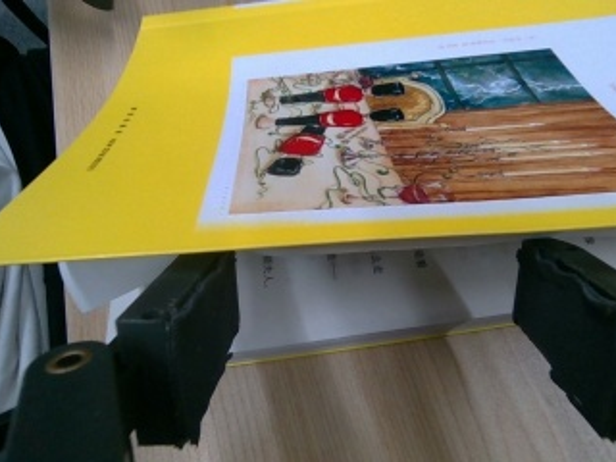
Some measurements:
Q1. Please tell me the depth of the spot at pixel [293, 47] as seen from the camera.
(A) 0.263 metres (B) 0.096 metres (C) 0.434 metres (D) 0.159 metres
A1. (D)

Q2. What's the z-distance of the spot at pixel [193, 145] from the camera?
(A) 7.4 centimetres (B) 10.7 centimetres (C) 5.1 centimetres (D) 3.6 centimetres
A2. (B)

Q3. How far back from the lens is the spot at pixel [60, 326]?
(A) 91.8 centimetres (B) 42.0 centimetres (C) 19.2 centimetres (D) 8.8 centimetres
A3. (C)

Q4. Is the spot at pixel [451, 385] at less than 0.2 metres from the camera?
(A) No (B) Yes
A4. (B)

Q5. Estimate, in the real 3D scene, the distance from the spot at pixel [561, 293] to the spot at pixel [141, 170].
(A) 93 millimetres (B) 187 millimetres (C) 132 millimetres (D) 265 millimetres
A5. (A)

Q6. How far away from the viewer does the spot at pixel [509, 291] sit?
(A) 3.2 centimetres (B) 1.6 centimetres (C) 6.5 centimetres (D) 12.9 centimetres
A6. (D)

